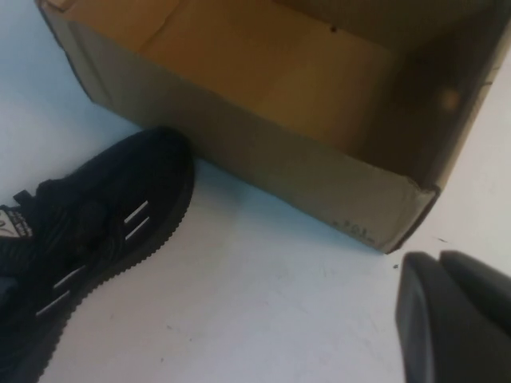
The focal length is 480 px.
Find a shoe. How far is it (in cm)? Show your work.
Position in the image: (97, 224)
Edges: (19, 193), (111, 277)
Size in the image = √((111 - 19)² + (277 - 193)²) = 125 px
True size ≈ 9.8 cm
Depth = focal length × true size / size in the image = 480 × 9.8 / 125 = 37.6 cm
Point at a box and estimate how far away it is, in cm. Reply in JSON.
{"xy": [263, 159], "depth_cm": 36.7}
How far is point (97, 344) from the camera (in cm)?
37.5
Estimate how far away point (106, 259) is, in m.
0.355
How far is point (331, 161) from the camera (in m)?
0.312
